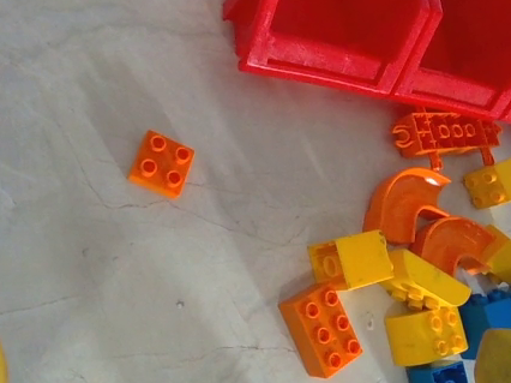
Find the small orange square brick. Give the pixel, then the depth in inches. It may not be in the frame, in which case answer "NOT_FOUND". <161, 163>, 10.8 inches
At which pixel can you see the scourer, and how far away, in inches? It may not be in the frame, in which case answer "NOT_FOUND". NOT_FOUND
